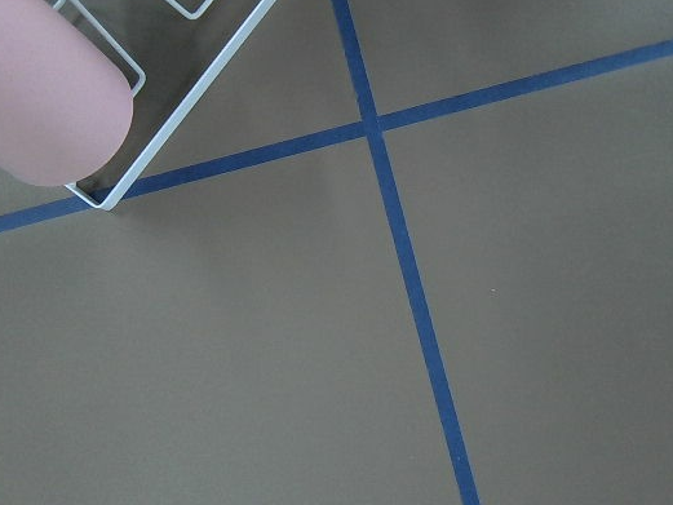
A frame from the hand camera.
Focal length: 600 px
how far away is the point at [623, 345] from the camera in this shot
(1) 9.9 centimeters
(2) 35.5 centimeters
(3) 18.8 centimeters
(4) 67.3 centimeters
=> (2)
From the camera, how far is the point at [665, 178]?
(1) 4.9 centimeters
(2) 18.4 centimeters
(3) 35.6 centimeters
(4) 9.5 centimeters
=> (3)
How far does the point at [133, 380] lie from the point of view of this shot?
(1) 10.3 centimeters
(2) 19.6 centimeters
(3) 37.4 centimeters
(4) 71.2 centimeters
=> (3)
